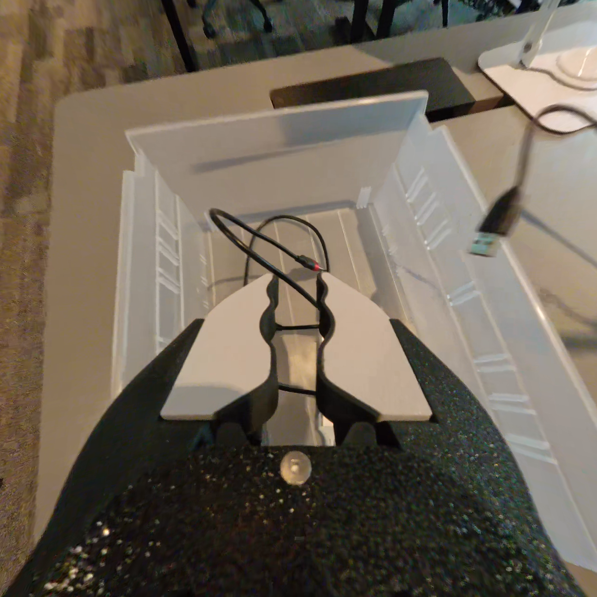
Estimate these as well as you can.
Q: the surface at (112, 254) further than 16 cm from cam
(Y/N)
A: Y
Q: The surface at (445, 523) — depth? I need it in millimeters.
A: 42 mm
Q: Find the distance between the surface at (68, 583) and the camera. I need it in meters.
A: 0.036 m
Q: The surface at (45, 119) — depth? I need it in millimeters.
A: 1410 mm
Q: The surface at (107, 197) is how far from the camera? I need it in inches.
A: 10.9 in
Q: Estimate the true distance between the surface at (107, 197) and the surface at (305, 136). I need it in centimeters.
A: 23.1 cm
